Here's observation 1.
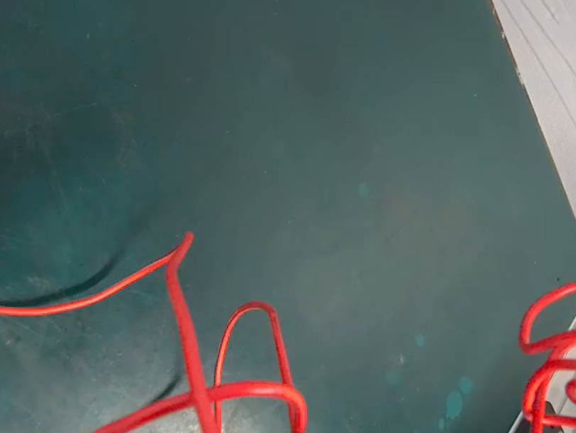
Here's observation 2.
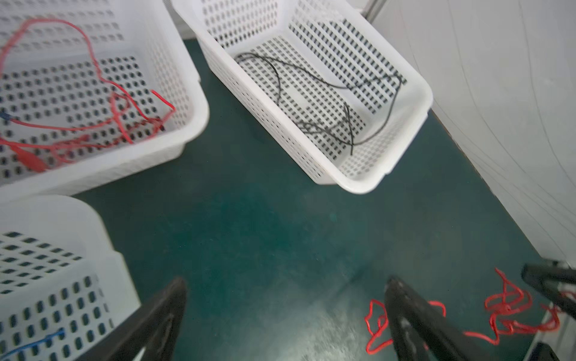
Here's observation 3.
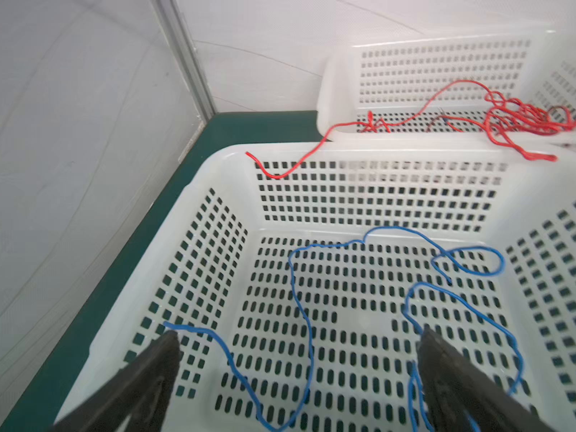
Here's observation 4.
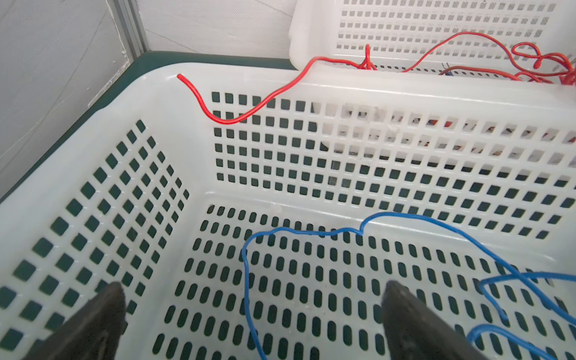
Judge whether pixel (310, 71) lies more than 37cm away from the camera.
no
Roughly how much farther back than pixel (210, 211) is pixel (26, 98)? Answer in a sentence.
The camera's distance to pixel (26, 98) is greater than its distance to pixel (210, 211) by 4.3cm.
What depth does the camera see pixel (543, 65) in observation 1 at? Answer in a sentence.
Looking through the camera, pixel (543, 65) in observation 1 is about 46.7cm away.
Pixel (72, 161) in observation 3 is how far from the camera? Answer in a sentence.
From the lens, pixel (72, 161) in observation 3 is about 31.4cm away.
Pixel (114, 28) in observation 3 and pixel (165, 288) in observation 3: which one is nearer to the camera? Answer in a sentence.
Between pixel (114, 28) in observation 3 and pixel (165, 288) in observation 3, the lens is nearest to pixel (165, 288) in observation 3.
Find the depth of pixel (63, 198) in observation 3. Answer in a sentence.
The depth at pixel (63, 198) in observation 3 is 30.9cm.
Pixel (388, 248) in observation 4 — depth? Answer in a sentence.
From the lens, pixel (388, 248) in observation 4 is about 21.1cm away.
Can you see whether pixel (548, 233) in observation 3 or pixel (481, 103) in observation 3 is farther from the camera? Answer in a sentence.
Measured from the camera, the farther of pixel (548, 233) in observation 3 and pixel (481, 103) in observation 3 is pixel (481, 103) in observation 3.
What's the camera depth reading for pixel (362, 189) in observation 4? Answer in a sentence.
The camera's distance to pixel (362, 189) in observation 4 comes out to 19.3cm.
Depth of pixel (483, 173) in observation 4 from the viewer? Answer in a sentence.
From where the picture was taken, pixel (483, 173) in observation 4 is about 18.3cm away.
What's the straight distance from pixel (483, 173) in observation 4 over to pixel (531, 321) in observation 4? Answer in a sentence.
Measured in 3D, the distance from pixel (483, 173) in observation 4 to pixel (531, 321) in observation 4 is 8.9cm.
